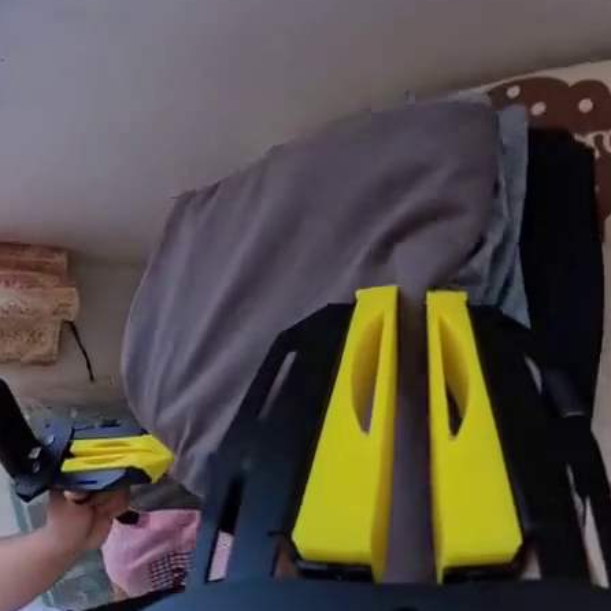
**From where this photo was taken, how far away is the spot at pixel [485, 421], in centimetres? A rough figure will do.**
The depth is 7 cm.

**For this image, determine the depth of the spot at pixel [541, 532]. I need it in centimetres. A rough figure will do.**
That's 5 cm.

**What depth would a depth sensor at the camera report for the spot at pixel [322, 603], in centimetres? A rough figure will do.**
Depth: 5 cm.

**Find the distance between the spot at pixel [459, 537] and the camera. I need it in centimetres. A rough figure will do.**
The camera is 5 cm from the spot at pixel [459, 537].

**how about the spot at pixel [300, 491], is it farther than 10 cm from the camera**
No.

